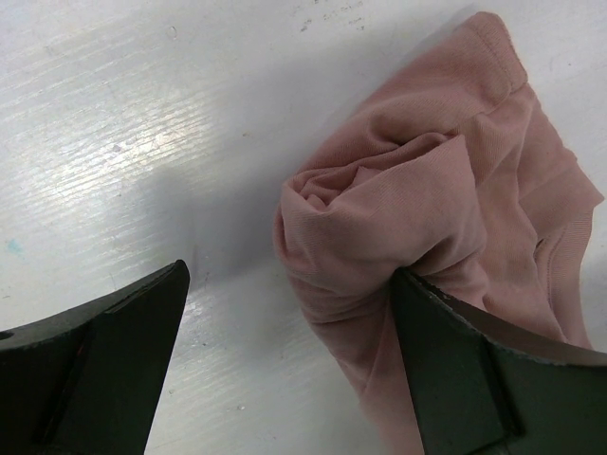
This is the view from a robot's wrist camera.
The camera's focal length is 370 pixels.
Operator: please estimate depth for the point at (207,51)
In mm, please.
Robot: about 141 millimeters
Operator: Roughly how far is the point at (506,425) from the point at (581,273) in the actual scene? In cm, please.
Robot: about 17.4 centimeters
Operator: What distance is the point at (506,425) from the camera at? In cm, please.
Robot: about 6.5 centimeters
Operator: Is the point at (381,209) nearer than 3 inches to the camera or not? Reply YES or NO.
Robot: NO
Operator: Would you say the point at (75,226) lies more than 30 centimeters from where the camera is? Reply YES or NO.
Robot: NO
